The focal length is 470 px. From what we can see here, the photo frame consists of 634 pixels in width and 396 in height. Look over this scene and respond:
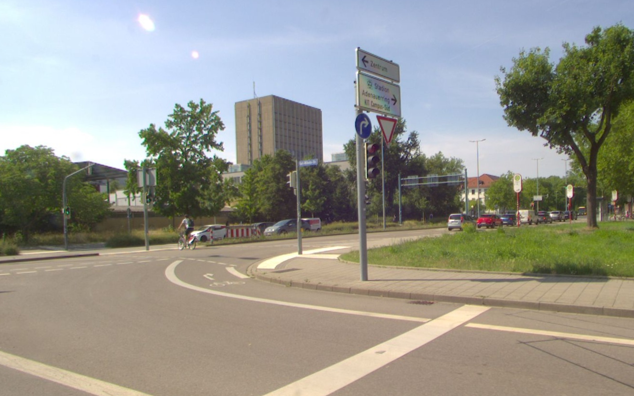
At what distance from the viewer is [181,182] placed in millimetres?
53171

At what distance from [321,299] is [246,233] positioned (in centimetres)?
2297

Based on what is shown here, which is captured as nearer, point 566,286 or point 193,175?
point 566,286

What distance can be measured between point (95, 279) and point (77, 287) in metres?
1.57

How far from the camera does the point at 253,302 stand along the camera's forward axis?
943 cm

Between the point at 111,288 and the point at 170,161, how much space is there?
41527 mm

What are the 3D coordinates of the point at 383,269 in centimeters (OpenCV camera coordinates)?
(185, 191, 1277)

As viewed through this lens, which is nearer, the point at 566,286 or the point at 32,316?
the point at 32,316

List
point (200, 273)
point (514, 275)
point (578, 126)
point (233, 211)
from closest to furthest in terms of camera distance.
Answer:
point (514, 275)
point (200, 273)
point (578, 126)
point (233, 211)

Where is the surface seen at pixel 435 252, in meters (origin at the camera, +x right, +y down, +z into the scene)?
(4.03, 1.78, 15.55)

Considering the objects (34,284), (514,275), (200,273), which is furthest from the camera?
(200,273)

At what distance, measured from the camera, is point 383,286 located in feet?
33.2

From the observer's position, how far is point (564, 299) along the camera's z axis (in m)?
7.93

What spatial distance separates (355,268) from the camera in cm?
1342

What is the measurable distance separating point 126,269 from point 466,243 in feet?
40.7

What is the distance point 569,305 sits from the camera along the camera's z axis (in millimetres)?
7447

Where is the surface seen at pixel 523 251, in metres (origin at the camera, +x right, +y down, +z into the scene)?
(5.99, 1.48, 13.06)

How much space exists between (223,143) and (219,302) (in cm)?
4871

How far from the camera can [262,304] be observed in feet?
29.7

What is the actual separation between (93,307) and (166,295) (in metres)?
1.57

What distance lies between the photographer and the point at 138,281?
13.0 metres

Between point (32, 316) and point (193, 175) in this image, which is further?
point (193, 175)

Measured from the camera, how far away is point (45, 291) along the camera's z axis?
1158cm
